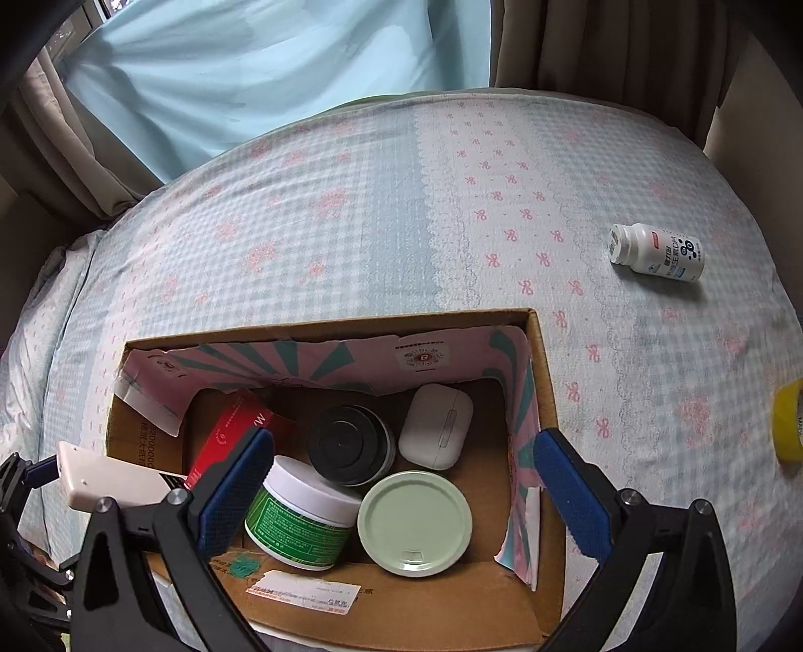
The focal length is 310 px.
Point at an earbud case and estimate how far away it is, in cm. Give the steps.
Pixel: (435, 432)
Endpoints: (406, 417), (465, 436)
Apparent size = √((465 - 406)² + (436 - 417)²) = 62 px
Real size ≈ 4.3 cm
Depth = focal length · real size / apparent size = 310 · 4.3 / 62 = 21.5 cm
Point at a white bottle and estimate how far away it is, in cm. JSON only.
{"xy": [658, 251], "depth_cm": 20.5}
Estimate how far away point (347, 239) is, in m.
0.312
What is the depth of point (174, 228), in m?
0.423
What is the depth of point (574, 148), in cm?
32.6
